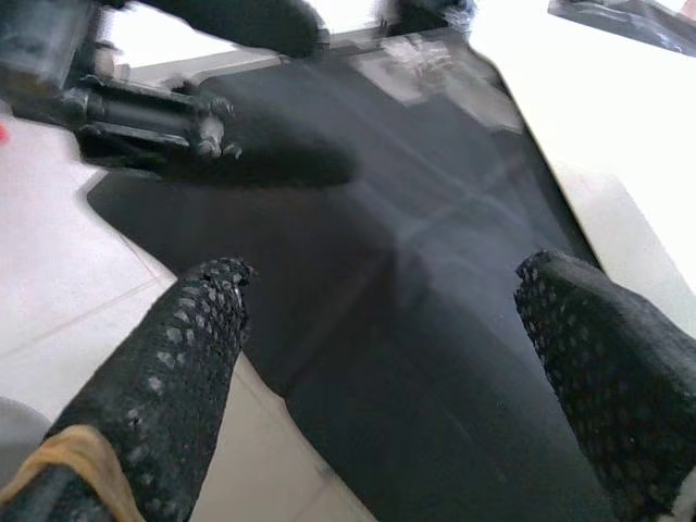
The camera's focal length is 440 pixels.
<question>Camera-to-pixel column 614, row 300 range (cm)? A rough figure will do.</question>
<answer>The camera is 7 cm from pixel column 614, row 300.</answer>
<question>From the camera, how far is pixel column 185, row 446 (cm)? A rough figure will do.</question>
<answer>I'd estimate 6 cm.</answer>
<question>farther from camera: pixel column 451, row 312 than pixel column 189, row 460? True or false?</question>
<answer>True.</answer>
